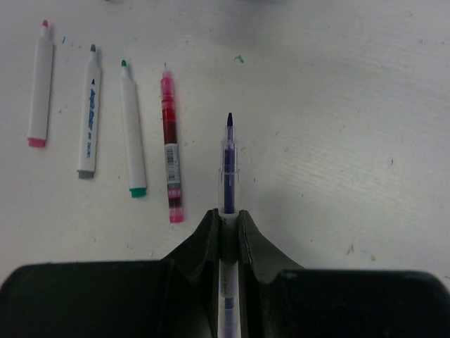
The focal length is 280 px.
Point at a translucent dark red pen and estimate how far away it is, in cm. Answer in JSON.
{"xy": [169, 123], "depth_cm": 20.9}
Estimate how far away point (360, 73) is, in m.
0.193
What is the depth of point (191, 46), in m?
0.218
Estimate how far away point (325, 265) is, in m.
0.188
